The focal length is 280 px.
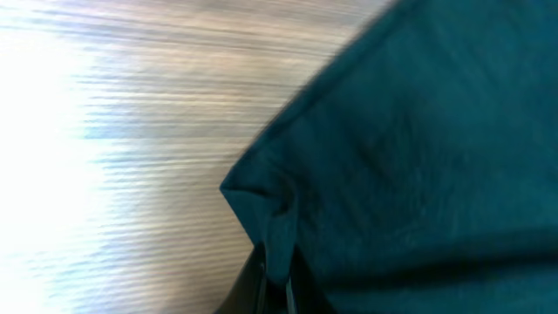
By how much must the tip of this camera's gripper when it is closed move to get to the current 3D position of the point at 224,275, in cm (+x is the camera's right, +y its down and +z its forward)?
(-1.8, 0.7, 0.2)

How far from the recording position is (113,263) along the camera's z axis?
0.285 ft

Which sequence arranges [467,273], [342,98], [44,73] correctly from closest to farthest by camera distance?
[44,73]
[342,98]
[467,273]

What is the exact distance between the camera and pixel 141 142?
8.7 centimetres

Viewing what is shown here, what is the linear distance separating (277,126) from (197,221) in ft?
0.138

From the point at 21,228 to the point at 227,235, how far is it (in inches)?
2.30

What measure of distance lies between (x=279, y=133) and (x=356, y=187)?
1.50 inches

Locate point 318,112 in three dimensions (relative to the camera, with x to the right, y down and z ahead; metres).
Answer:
(0.014, -0.017, 0.104)

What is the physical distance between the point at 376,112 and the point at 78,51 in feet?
0.333

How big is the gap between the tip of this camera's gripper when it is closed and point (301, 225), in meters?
0.016

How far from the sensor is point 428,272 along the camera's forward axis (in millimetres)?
125

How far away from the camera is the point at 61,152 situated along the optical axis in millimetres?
81

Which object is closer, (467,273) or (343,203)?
(343,203)

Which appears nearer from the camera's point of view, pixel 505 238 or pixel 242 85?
pixel 242 85

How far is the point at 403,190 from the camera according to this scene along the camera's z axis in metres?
0.118

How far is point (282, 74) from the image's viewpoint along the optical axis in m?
0.098

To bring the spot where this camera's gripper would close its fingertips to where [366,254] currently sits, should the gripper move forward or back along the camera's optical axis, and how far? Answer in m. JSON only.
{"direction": "forward", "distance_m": 0.019}

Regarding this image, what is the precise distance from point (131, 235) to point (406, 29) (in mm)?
127

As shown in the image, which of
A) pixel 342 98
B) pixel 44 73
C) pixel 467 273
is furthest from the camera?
pixel 467 273

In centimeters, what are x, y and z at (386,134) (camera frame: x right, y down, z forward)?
(4.3, -0.9, 11.4)

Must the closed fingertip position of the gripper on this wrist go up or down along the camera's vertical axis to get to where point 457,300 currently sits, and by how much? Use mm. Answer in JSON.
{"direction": "down", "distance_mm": 33}

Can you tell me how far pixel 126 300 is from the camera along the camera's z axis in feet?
0.291

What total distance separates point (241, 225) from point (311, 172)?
0.032m

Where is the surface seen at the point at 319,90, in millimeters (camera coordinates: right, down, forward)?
(15, -25, 104)

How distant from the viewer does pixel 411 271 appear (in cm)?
12.2

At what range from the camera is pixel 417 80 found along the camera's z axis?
0.117 meters

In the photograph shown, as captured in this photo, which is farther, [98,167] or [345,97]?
[345,97]
